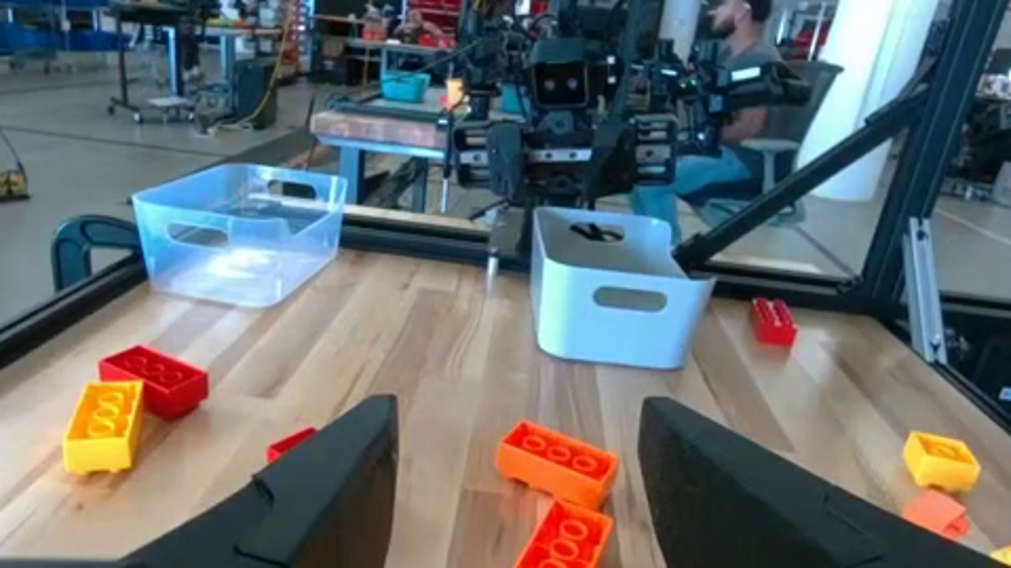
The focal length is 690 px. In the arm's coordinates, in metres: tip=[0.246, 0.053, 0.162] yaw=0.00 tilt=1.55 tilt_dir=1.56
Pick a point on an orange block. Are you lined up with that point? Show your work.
Orange block: at (560, 558)
Going straight down, the gripper lands: below the image
Error right in the image ≈ 0.047 m
Error up in the image ≈ 0.159 m
Image right, in the arm's axes = (cos(yaw), sin(yaw)) = (cos(0.00), sin(0.00)) = (1.000, 0.000)
Image up, in the arm's axes = (-sin(yaw), cos(yaw)) = (0.000, 1.000)
Move = error right * image right + error up * image up = 0.047 * (1.000, 0.000) + 0.159 * (0.000, 1.000) = (0.047, 0.159) m
New position = tip + move = (0.246, 0.053) + (0.047, 0.159) = (0.293, 0.212) m
Distance to move = sqrt(0.047^2 + 0.159^2) = 0.166 m
Lined up (within 0.02 m)? 0.166 >= 0.02, so no
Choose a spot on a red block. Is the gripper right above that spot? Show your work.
Red block: at (176, 381)
Going straight down, the gripper lands: below the image
Error right in the image ≈ -0.181 m
Error up in the image ≈ 0.291 m
Image right, in the arm's axes = (cos(yaw), sin(yaw)) = (cos(0.00), sin(0.00)) = (1.000, 0.000)
Image up, in the arm's axes = (-sin(yaw), cos(yaw)) = (0.000, 1.000)
Move = error right * image right + error up * image up = -0.181 * (1.000, 0.000) + 0.291 * (0.000, 1.000) = (-0.181, 0.291) m
New position = tip + move = (0.246, 0.053) + (-0.181, 0.291) = (0.065, 0.344) m
Distance to move = sqrt((-0.181)^2 + 0.291^2) = 0.343 m
Lined up (within 0.02 m)? 0.343 >= 0.02, so no
